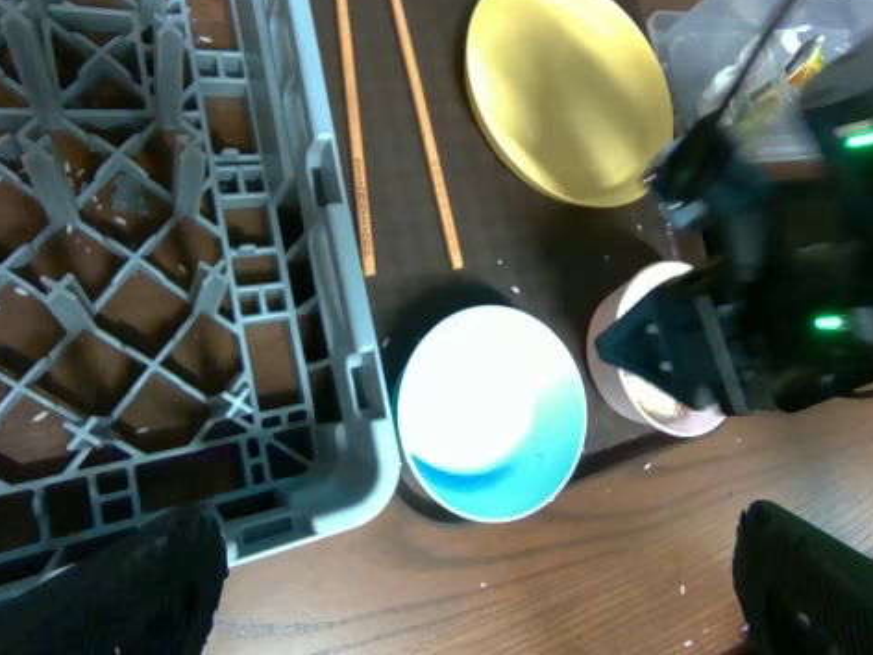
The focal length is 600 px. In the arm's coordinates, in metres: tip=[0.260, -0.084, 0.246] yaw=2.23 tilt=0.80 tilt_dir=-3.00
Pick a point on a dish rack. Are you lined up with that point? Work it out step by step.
Dish rack: at (126, 356)
Where the gripper would land, going straight down: (249, 478)
Gap right in the picture ≈ -0.062 m
Gap up in the picture ≈ 0.058 m
Picture right, in the arm's axes = (cos(yaw), sin(yaw)) = (cos(2.23), sin(2.23)) = (-0.612, 0.790)
Picture up, in the arm's axes = (-sin(yaw), cos(yaw)) = (-0.790, -0.612)
Move = gap right · picture right + gap up · picture up = -0.062 · (-0.612, 0.790) + 0.058 · (-0.790, -0.612) = (-0.008, -0.084) m
Target = tip + move = (0.260, -0.084) + (-0.008, -0.084) = (0.252, -0.168) m
Distance to move = √((-0.008)² + (-0.084)²) = 0.084 m
Lined up (within 0.02 m)? 0.084 ≥ 0.02, so no
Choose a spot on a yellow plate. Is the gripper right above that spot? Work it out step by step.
Yellow plate: at (570, 98)
Where the gripper would land, going straight down: (249, 478)
Gap right in the picture ≈ 0.208 m
Gap up in the picture ≈ 0.277 m
Picture right, in the arm's axes = (cos(yaw), sin(yaw)) = (cos(2.23), sin(2.23)) = (-0.612, 0.790)
Picture up, in the arm's axes = (-sin(yaw), cos(yaw)) = (-0.790, -0.612)
Move = gap right · picture right + gap up · picture up = 0.208 · (-0.612, 0.790) + 0.277 · (-0.790, -0.612) = (-0.346, -0.005) m
Target = tip + move = (0.260, -0.084) + (-0.346, -0.005) = (-0.086, -0.089) m
Distance to move = √((-0.346)² + (-0.005)²) = 0.346 m
Lined up (within 0.02 m)? 0.346 ≥ 0.02, so no
